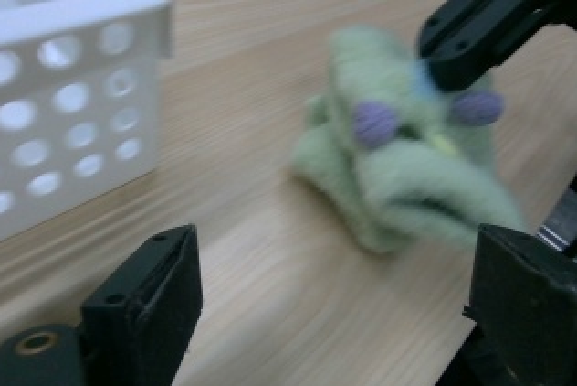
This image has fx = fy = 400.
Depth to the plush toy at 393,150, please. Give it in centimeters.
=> Approximately 13.4 centimeters.
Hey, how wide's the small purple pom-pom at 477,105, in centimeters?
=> Approximately 1.1 centimeters.
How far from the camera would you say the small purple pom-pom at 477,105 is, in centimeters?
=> Approximately 13.6 centimeters.
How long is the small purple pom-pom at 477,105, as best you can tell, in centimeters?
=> Approximately 1.7 centimeters.
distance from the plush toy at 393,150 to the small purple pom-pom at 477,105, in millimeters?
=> Approximately 34 millimeters.
